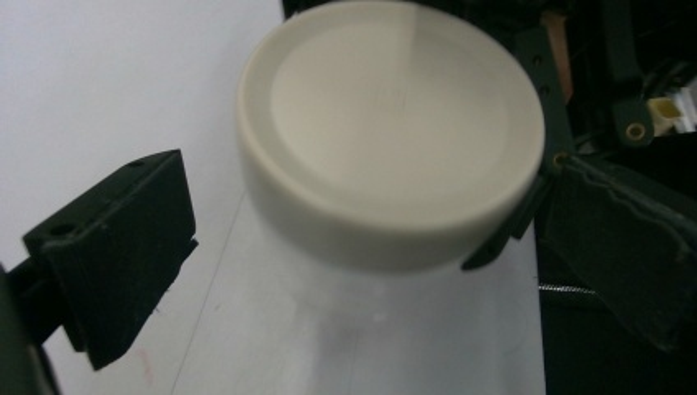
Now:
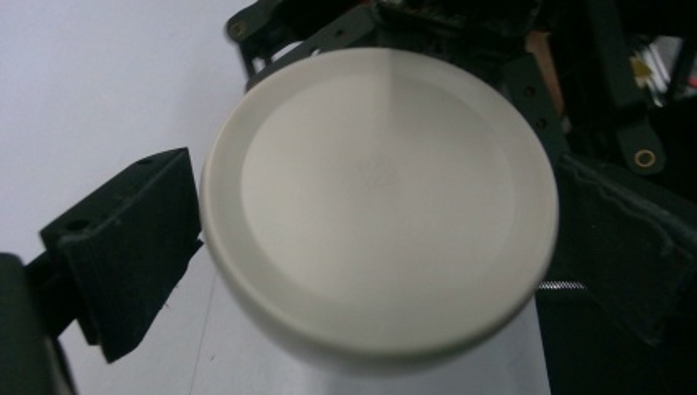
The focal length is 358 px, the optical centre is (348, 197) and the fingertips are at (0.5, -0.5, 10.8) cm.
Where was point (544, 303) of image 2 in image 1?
[549, 304]
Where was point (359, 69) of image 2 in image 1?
[387, 18]
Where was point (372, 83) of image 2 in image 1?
[397, 29]
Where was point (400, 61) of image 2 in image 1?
[424, 14]
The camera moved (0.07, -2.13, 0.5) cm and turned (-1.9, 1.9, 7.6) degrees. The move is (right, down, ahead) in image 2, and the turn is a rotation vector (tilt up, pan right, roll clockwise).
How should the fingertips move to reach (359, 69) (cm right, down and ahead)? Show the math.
Same point in image 1: (387, 18)
Lens distortion: small
Without the rotation = (387, 18) rotated by (1.9, -1.9, -7.6) degrees = (350, 0)
Parallax in y = 0 − 69 = -69 px
Pixels from centre = 0 − 197 = -197 px
Depth = (focal length × move down − pixels from centre × move ahead) / parallax = (358 × (-2.13) − (-197) × 0.5) / (-69) = (-762.54 − (-98.5)) / (-69) = -664.04 / (-69) = 9.6 cm
Right of the camera = (x − centre x) × depth / focal length = (359 − 348) × 9.6 / 358 = 0.3 cm
Down from the camera = (y − centre y) × depth / focal length = (69 − 197) × 9.6 / 358 = -3.4 cm
From the fingertips = (right, down, depth) − fingertips = (0.3, -3.4, 9.6) − (0.5, -0.5, 10.8) = (-0.2, -2.9, -1.2) cm
Between the fingers? no
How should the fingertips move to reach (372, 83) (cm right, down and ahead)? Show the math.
Same point in image 1: (397, 29)
Lens distortion: small
Without the rotation = (397, 29) rotated by (1.9, -1.9, -7.6) degrees = (362, 11)
Parallax in y = 11 − 83 = -72 px
Pixels from centre = 11 − 197 = -186 px
Depth = (focal length × move down − pixels from centre × move ahead) / parallax = (358 × (-2.13) − (-186) × 0.5) / (-72) = (-762.54 − (-93)) / (-72) = -669.54 / (-72) = 9.3 cm
Right of the camera = (x − centre x) × depth / focal length = (372 − 348) × 9.3 / 358 = 0.6 cm
Down from the camera = (y − centre y) × depth / focal length = (83 − 197) × 9.3 / 358 = -3.0 cm
From the fingertips = (right, down, depth) − fingertips = (0.6, -3.0, 9.3) − (0.5, -0.5, 10.8) = (0.1, -2.5, -1.5) cm
Between the fingers? no
